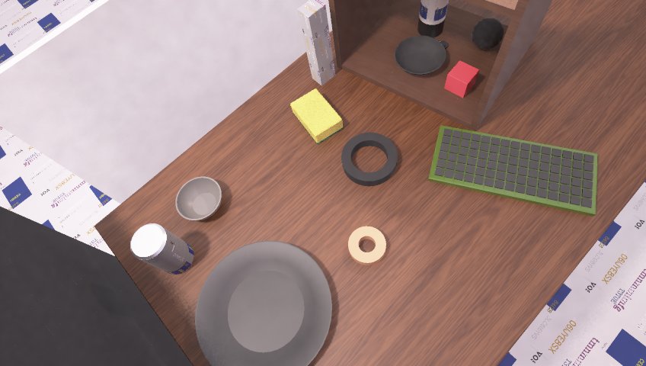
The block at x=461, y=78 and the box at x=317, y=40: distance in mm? It comes to 310 millimeters.
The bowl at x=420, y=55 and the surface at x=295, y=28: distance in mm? It comes to 604 millimeters.
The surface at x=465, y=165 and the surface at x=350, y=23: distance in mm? It comes to 400 millimeters.
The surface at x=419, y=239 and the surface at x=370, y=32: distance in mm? It comes to 532 millimeters.
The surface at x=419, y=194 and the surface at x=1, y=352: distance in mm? It comes to 668 millimeters.
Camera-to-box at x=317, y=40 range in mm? 811 millimeters, roughly.
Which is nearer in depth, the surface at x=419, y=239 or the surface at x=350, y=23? The surface at x=419, y=239 sits closer.
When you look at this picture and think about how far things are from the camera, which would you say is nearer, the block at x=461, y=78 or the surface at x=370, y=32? It's the block at x=461, y=78.
